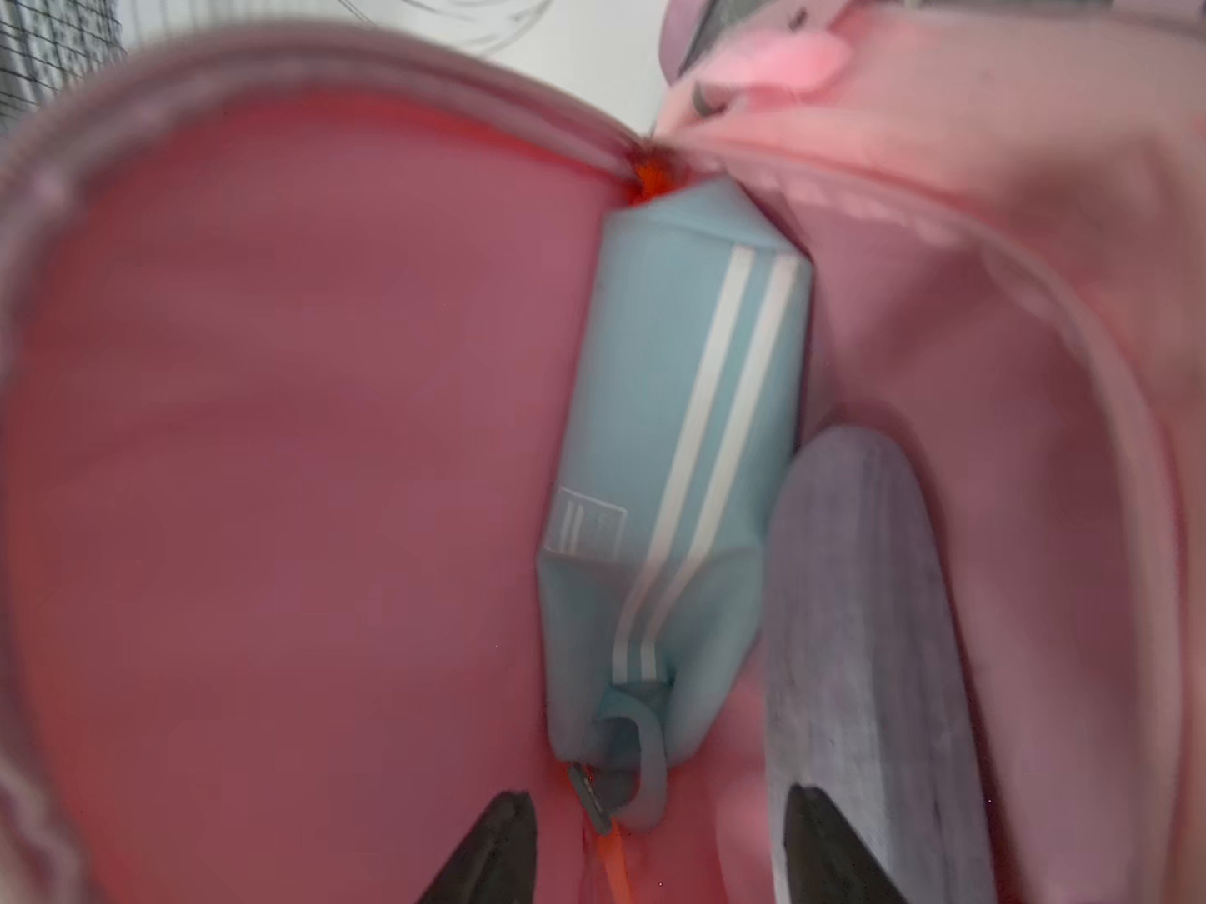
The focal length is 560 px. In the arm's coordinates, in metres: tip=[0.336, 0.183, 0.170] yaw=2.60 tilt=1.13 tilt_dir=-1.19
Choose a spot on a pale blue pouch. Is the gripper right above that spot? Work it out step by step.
Pale blue pouch: at (683, 407)
Going straight down, the gripper lands at: (872, 754)
Offset right in the image: about -0.059 m
Offset up in the image: about 0.086 m
Image right, in the arm's axes = (cos(yaw), sin(yaw)) = (cos(2.60), sin(2.60)) = (-0.857, 0.516)
Image up, in the arm's axes = (-sin(yaw), cos(yaw)) = (-0.516, -0.857)
Move = offset right * image right + offset up * image up = -0.059 * (-0.857, 0.516) + 0.086 * (-0.516, -0.857) = (0.006, -0.104) m
New position = tip + move = (0.336, 0.183) + (0.006, -0.104) = (0.342, 0.079) m
Distance to move = sqrt(0.006^2 + (-0.104)^2) = 0.104 m
Lined up (within 0.02 m)? 0.104 >= 0.02, so no
